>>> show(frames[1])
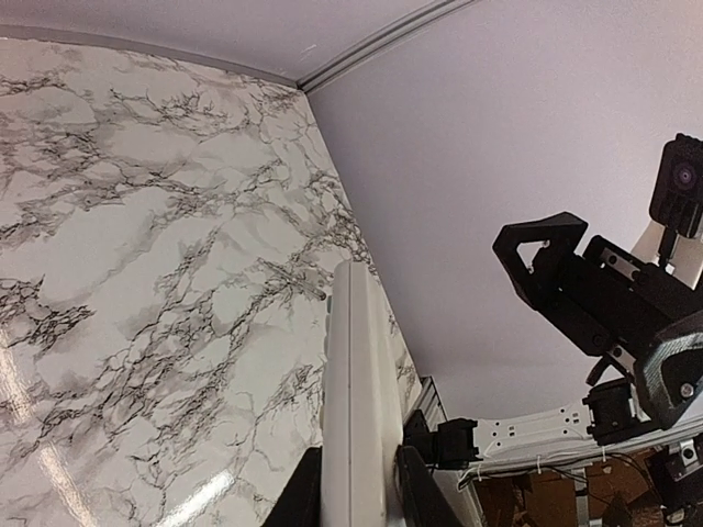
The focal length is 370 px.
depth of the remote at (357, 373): 97 mm.
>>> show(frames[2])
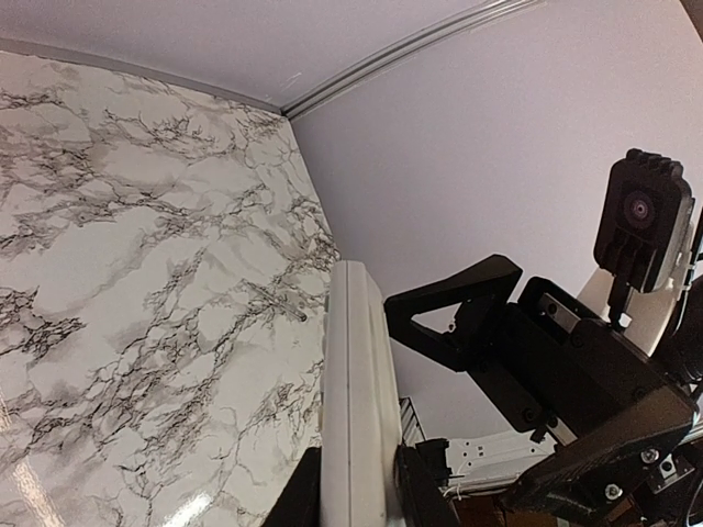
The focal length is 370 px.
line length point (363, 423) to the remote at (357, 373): 17 mm.
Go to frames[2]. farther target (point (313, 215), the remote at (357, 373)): Point (313, 215).
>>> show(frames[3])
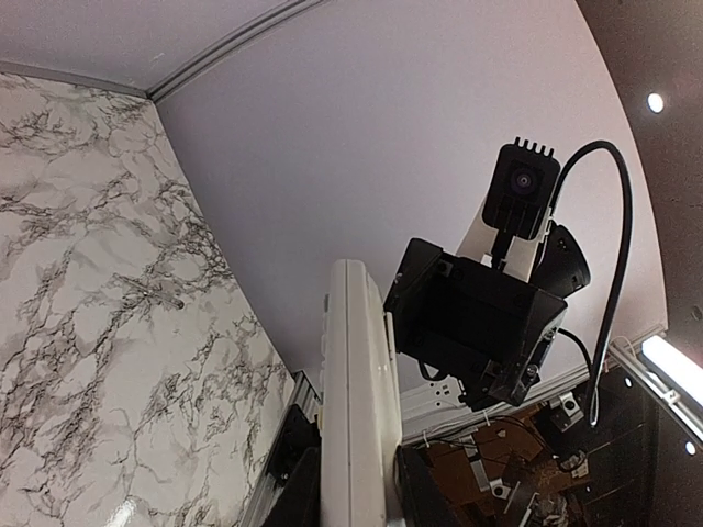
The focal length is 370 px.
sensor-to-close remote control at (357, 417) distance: 84 mm.
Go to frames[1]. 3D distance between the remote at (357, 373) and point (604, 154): 689 mm.
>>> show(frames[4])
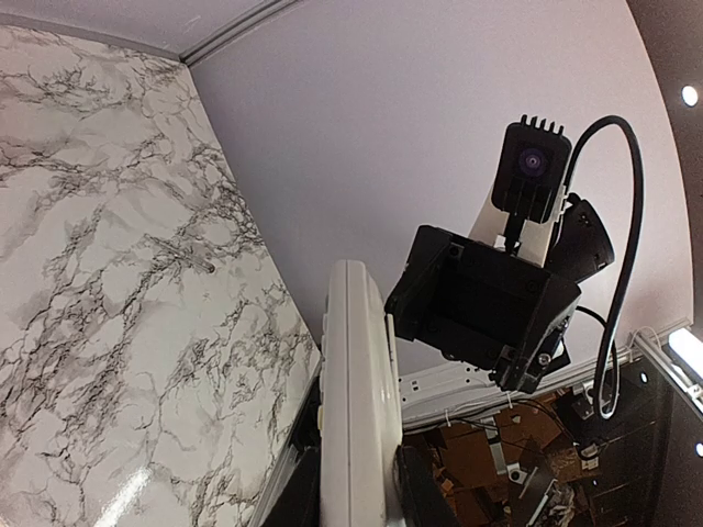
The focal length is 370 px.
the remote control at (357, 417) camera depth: 84 mm.
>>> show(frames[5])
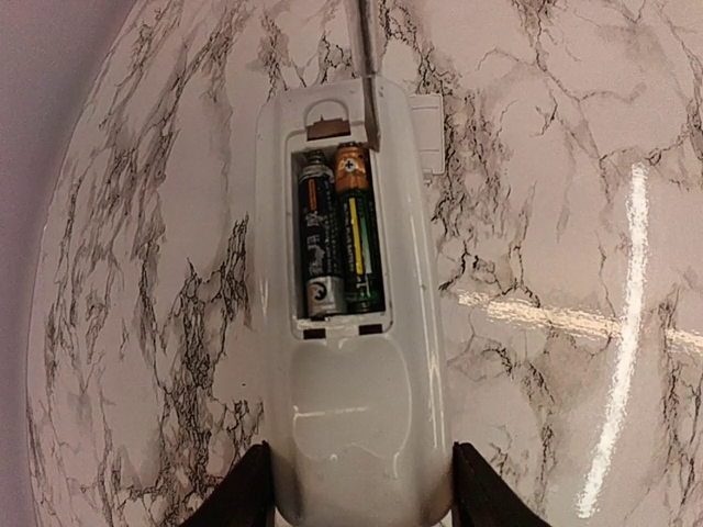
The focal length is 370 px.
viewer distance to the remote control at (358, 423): 82 mm.
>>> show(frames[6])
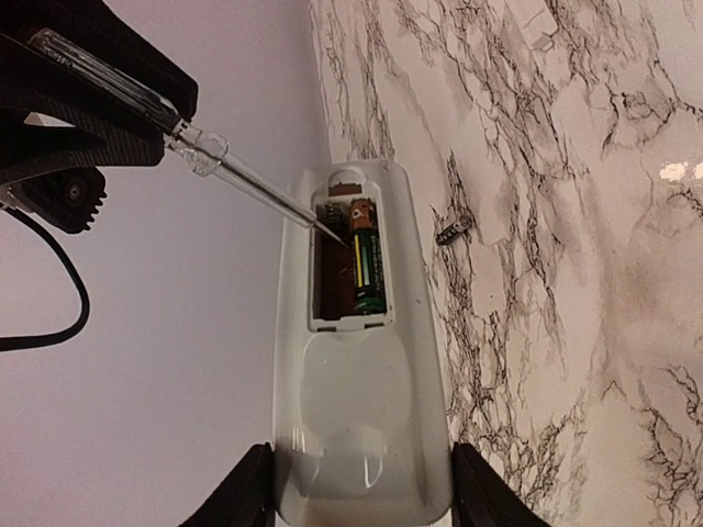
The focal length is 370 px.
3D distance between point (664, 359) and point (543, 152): 124 mm.
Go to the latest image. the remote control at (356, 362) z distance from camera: 98 mm.
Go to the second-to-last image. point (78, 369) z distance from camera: 284 mm.
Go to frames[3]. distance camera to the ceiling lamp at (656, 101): 1418 mm.
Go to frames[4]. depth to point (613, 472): 2762 mm.
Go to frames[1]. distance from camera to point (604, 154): 556 mm.
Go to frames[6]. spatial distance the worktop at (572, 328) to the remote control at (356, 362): 146 mm.
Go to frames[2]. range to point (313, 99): 775 mm.
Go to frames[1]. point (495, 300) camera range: 710 mm.
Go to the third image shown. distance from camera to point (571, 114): 645 mm.
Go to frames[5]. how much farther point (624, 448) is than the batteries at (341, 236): 61 mm.
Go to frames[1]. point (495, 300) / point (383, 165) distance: 359 mm.
